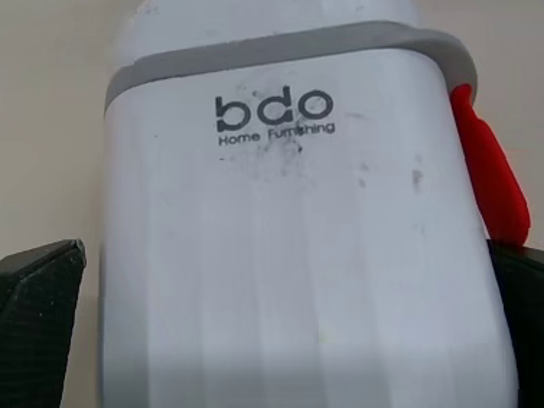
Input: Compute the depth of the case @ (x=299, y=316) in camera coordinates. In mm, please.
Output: 73 mm
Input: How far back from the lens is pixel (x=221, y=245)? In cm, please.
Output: 7.9 cm
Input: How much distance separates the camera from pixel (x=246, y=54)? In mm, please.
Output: 96 mm
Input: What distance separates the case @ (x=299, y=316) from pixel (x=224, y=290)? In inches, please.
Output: 0.4 in
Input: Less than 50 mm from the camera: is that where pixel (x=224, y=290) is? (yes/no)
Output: no
